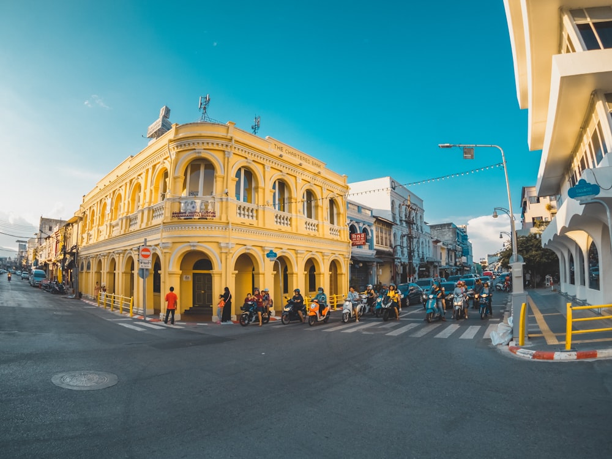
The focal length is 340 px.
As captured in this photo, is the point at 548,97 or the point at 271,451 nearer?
the point at 271,451

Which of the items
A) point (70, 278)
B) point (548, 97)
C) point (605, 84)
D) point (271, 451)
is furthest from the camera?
point (70, 278)

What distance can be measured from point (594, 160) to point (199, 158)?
1637 cm

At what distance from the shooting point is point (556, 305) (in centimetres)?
1820

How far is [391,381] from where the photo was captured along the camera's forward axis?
627 cm

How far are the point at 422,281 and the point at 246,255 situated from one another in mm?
14874

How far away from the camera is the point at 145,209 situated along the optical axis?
1850 cm

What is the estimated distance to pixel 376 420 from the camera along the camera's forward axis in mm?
4523

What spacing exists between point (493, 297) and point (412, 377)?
83.9 feet

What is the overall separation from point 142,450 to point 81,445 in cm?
74

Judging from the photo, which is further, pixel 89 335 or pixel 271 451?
pixel 89 335

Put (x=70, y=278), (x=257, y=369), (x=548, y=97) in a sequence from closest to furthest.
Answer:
1. (x=257, y=369)
2. (x=548, y=97)
3. (x=70, y=278)

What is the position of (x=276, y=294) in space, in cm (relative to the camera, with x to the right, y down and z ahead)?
(-175, 382, 2025)

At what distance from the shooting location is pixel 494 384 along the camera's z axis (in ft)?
19.6

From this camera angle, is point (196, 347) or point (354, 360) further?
point (196, 347)

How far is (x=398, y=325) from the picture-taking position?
46.3ft

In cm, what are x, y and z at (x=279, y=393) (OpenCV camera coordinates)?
(-43, 270, 562)

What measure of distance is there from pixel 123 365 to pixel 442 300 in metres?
12.5

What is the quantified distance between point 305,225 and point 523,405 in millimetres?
16711

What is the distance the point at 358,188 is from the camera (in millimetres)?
42875

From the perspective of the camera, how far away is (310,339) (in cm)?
1100

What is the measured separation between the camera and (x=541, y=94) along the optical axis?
1533 centimetres

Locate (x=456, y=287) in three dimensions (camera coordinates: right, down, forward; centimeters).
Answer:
(686, 266, 1557)
